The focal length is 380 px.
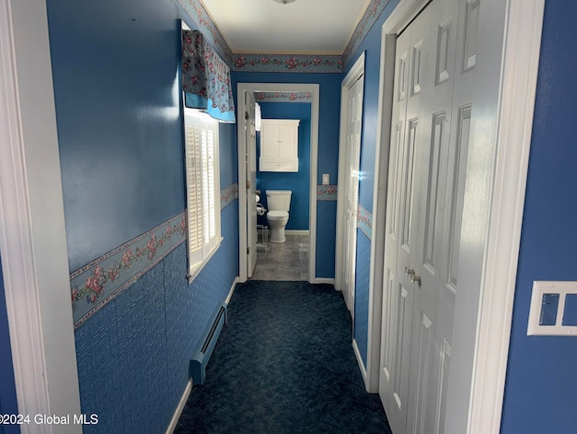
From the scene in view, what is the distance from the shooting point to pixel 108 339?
128 centimetres

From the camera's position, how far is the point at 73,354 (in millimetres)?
956

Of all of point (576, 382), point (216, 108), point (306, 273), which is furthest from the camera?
point (306, 273)

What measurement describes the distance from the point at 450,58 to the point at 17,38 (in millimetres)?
1226

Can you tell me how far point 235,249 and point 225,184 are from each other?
0.86m

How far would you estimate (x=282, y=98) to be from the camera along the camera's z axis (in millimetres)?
6014

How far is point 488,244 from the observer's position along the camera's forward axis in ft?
2.62

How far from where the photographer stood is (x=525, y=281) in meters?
0.81

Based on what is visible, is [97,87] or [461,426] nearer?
[461,426]

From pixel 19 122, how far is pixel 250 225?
3.53 m

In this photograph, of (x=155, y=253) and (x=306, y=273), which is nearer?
(x=155, y=253)

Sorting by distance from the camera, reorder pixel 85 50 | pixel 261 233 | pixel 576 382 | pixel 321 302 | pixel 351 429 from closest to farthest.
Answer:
pixel 576 382 < pixel 85 50 < pixel 351 429 < pixel 321 302 < pixel 261 233

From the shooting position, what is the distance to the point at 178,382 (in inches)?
81.8

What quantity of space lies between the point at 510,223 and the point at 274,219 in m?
5.11

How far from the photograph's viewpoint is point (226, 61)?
3448mm

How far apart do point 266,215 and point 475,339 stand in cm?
536

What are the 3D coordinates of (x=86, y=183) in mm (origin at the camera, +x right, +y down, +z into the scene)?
(-606, -100, 1129)

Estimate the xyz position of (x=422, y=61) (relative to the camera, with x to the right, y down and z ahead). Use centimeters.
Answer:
(55, -64, 155)

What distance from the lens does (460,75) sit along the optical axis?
1195 millimetres

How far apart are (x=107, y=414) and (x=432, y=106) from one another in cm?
161

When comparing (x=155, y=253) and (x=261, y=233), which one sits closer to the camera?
(x=155, y=253)

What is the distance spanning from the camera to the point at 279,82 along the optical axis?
150 inches

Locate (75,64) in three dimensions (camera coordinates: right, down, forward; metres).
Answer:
(-0.60, -0.43, 1.06)
